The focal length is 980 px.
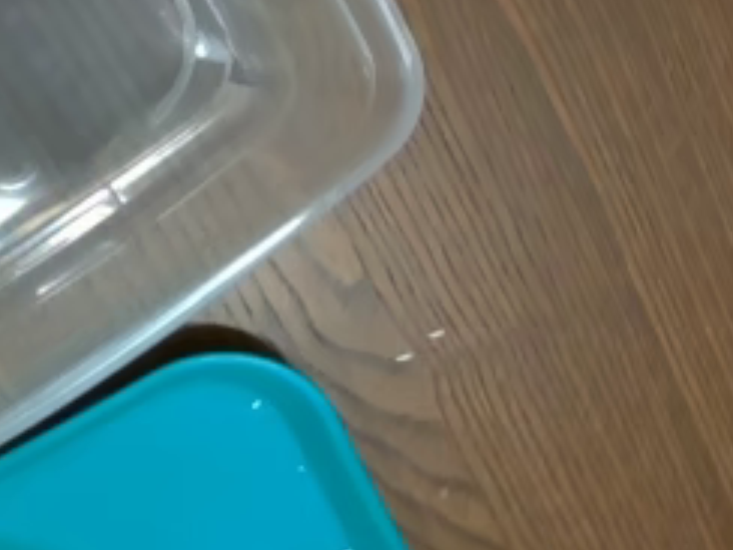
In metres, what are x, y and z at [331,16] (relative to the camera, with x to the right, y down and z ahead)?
(-0.012, -0.084, 0.324)

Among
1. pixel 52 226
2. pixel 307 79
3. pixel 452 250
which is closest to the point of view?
pixel 52 226

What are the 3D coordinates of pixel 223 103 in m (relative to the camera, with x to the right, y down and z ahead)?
(-0.047, -0.056, 0.316)

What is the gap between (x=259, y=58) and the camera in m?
0.318

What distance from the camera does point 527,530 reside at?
0.408 m

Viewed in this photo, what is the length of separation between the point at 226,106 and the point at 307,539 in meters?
0.164

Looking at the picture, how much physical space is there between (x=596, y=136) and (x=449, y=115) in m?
0.059

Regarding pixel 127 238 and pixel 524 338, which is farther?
pixel 524 338

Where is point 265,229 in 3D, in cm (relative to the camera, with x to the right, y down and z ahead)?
(-3.5, -1.5, 32.9)

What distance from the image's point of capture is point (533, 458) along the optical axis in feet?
1.315

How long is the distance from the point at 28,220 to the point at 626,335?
23.4 centimetres

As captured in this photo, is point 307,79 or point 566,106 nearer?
point 307,79

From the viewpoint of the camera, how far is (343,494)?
0.366 m

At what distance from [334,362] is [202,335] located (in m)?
0.051

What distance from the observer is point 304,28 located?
12.67 inches

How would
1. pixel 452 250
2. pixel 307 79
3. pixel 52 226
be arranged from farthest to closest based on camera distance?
pixel 452 250
pixel 307 79
pixel 52 226

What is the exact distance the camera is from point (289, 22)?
319 mm

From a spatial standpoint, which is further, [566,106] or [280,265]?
[566,106]

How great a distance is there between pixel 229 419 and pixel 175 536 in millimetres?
48

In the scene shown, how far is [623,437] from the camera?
41.5cm

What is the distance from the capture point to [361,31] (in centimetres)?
32.9

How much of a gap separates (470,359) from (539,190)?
6.6 centimetres

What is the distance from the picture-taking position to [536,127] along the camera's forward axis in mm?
368
